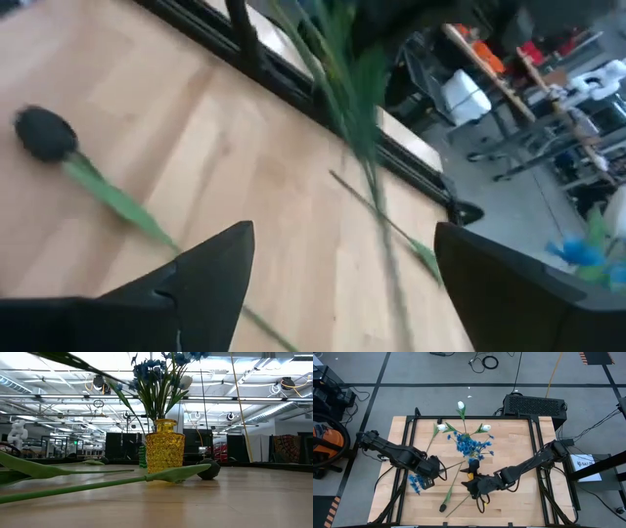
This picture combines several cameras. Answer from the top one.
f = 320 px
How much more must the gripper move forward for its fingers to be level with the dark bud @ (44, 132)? Around 14.8 centimetres to go.
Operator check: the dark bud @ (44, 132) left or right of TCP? Left, I think.
